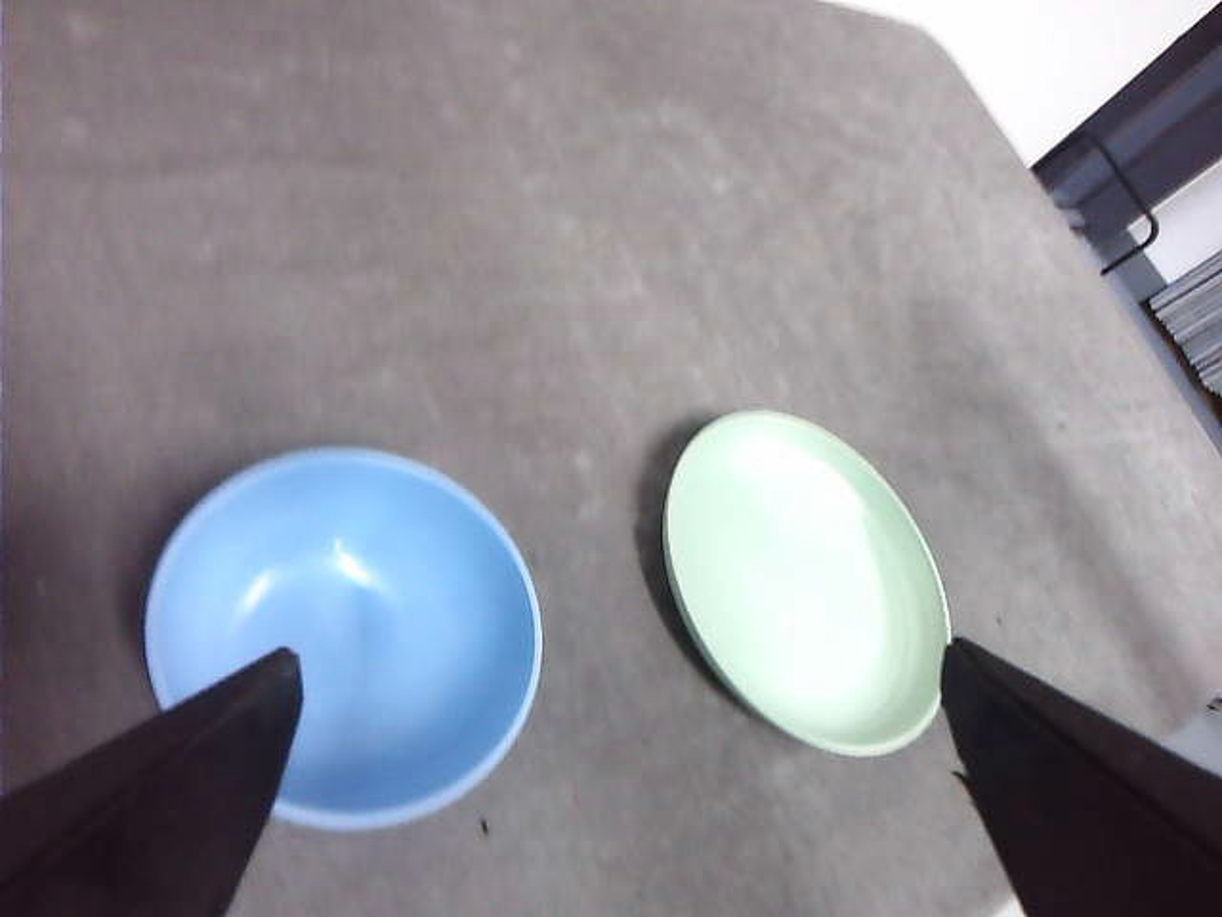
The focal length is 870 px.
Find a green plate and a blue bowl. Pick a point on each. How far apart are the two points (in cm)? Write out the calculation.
Green plate: pixel (799, 562), depth: about 51.2 cm
Blue bowl: pixel (350, 558), depth: about 36.3 cm
Offset across the image: about 21.8 cm
Depth offset = 51.2 - 36.3 = 14.9 cm
Straight-line distance = sqrt(offset across the image^2 + depth offset^2) = sqrt(21.8^2 + 14.9^2) = 26.4 cm
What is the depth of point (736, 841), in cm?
40.5
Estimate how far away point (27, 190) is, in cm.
37.5
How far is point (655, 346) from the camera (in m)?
0.540
